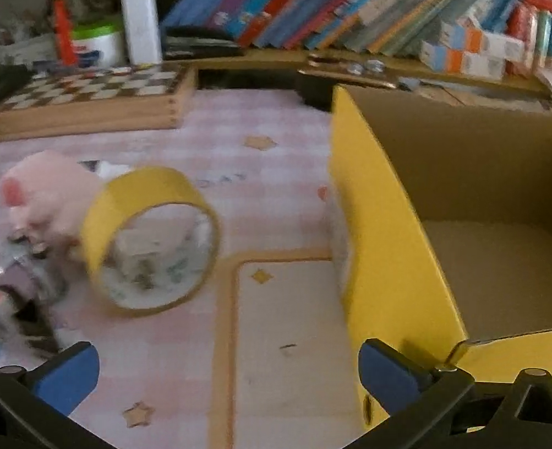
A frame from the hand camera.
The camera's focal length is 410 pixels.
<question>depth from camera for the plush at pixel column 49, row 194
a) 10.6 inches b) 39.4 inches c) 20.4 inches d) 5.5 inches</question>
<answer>a) 10.6 inches</answer>
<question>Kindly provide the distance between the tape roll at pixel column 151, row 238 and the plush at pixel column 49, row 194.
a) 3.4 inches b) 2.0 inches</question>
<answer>a) 3.4 inches</answer>
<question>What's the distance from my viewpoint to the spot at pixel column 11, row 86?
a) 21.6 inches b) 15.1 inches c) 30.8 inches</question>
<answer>a) 21.6 inches</answer>
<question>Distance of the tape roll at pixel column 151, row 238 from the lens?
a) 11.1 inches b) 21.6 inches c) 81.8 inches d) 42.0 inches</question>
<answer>a) 11.1 inches</answer>
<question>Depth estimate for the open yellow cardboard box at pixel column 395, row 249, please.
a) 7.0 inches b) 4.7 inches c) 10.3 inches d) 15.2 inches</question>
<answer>a) 7.0 inches</answer>
